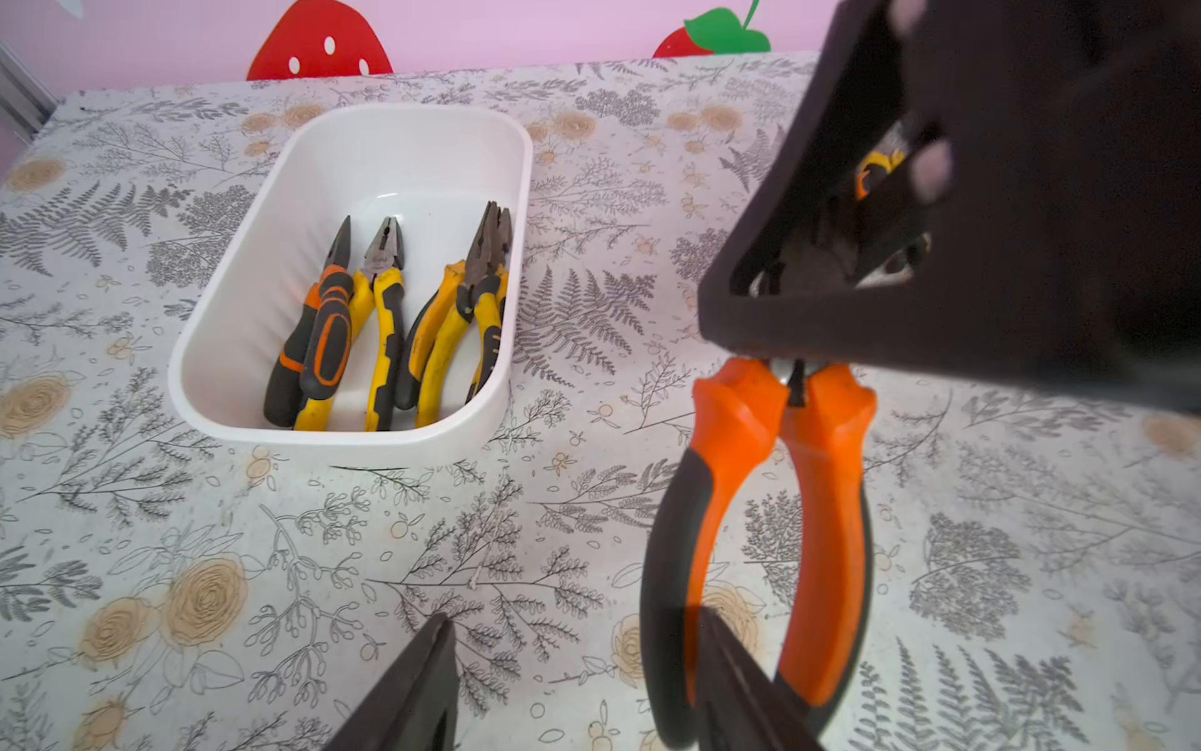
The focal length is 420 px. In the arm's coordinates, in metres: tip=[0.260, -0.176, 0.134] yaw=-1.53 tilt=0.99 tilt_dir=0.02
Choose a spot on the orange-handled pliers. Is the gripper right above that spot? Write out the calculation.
Orange-handled pliers: at (819, 413)
Spot straight below the gripper: (581, 639)
Offset right in the picture ≈ 0.046 m
Offset up in the picture ≈ 0.033 m
Picture right, in the arm's axes = (cos(yaw), sin(yaw)) = (cos(-1.53), sin(-1.53)) = (0.041, -0.999)
Picture up, in the arm's axes = (-sin(yaw), cos(yaw)) = (0.999, 0.041)
Move = offset right × picture right + offset up × picture up = 0.046 × (0.041, -0.999) + 0.033 × (0.999, 0.041) = (0.035, -0.045) m
Target = tip + move = (0.260, -0.176) + (0.035, -0.045) = (0.295, -0.221) m
Distance to move = √(0.035² + (-0.045)²) = 0.057 m
Lined up (within 0.02 m)? 0.057 ≥ 0.02, so no
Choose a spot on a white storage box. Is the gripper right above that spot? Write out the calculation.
White storage box: at (419, 163)
Spot straight below the gripper: (581, 639)
Offset right in the picture ≈ -0.122 m
Offset up in the picture ≈ 0.293 m
Picture right, in the arm's axes = (cos(yaw), sin(yaw)) = (cos(-1.53), sin(-1.53)) = (0.041, -0.999)
Picture up, in the arm's axes = (-sin(yaw), cos(yaw)) = (0.999, 0.041)
Move = offset right × picture right + offset up × picture up = -0.122 × (0.041, -0.999) + 0.293 × (0.999, 0.041) = (0.288, 0.134) m
Target = tip + move = (0.260, -0.176) + (0.288, 0.134) = (0.548, -0.042) m
Distance to move = √(0.288² + 0.134²) = 0.318 m
Lined up (within 0.02 m)? 0.318 ≥ 0.02, so no
